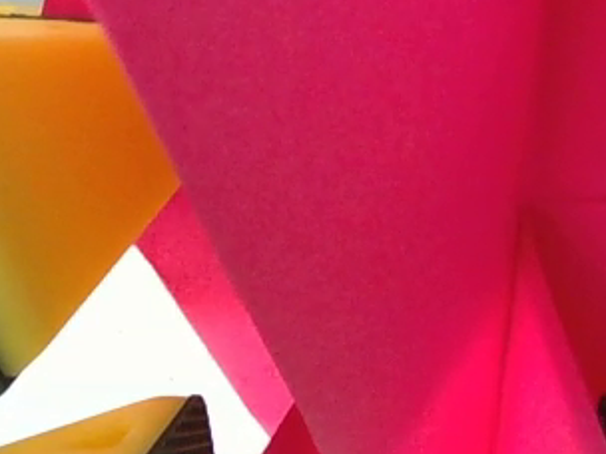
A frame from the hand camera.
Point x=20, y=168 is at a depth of 3.1 inches.
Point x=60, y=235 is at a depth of 3.3 inches.
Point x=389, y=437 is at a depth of 3.5 inches.
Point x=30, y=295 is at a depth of 3.2 inches.
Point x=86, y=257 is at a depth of 3.4 inches.
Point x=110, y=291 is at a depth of 6.4 inches.
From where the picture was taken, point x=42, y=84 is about 3.2 inches away.
